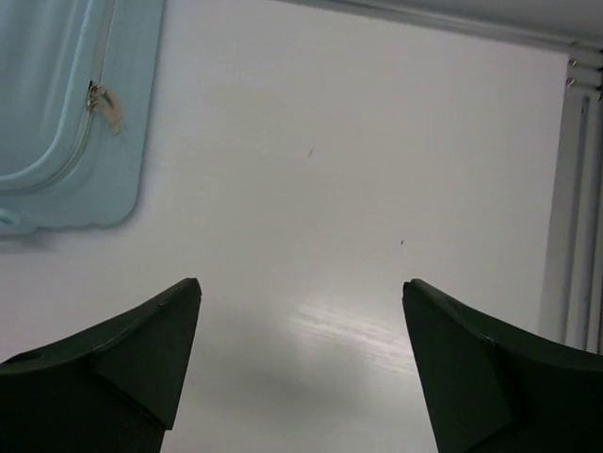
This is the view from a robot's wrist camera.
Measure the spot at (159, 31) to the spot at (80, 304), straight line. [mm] roughly 349 millimeters
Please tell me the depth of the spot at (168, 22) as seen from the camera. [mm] roughly 491 millimeters
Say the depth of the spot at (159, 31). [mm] roughly 473 millimeters
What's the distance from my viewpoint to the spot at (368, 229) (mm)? roughly 393 millimeters
